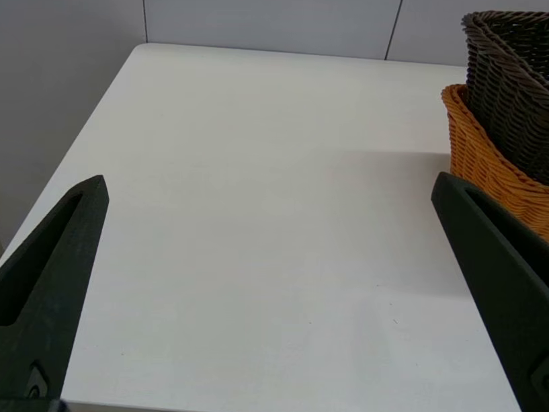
For this image, determine the depth of the spot at pixel column 13, row 136. Report lengths in cm. Tell me briefly. Answer: 81.3 centimetres or so.
depth from camera for the spot at pixel column 363, row 25
Report lengths in cm. Tell me briefly. Answer: Maybe 69.2 centimetres.
quick q: the spot at pixel column 525, row 197 farther from cam than the spot at pixel column 243, row 27? Write 1 for yes and 0 for no. Answer: 0
Depth of the spot at pixel column 343, row 54 from the viewer? Report lengths in cm. Tell me briefly. Answer: About 72.3 centimetres from the camera.
Find the distance between the spot at pixel column 239, row 378 and the camera. Report lengths in cm. Tell me briefly. Answer: The spot at pixel column 239, row 378 sits about 29.4 centimetres away.
How far would I have to move to get from the spot at pixel column 363, row 25 to the spot at pixel column 260, row 234 in a straight line? Report lengths in cm. Tell me briefly. Answer: The distance is about 45.4 centimetres.
Next, the distance between the spot at pixel column 13, row 136 and the spot at pixel column 525, row 197. Report lengths in cm. Tell me briefly. Answer: Best guess: 85.7 centimetres.
